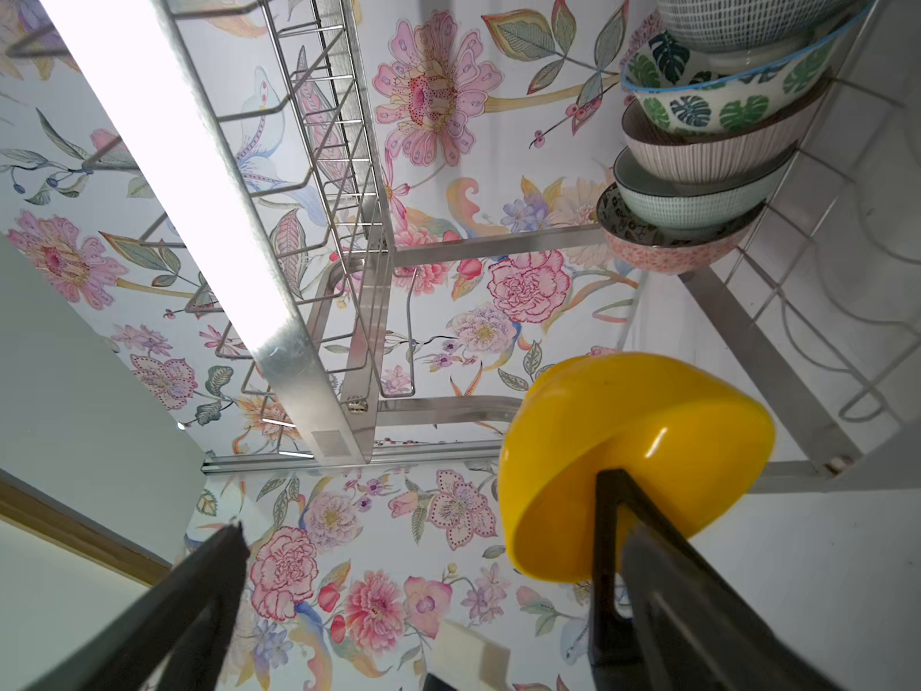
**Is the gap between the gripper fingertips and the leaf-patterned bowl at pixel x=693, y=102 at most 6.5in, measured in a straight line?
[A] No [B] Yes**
A

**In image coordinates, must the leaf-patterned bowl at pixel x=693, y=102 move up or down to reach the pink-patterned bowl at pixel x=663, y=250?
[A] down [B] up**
A

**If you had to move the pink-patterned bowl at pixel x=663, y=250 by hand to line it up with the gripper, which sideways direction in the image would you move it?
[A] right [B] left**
B

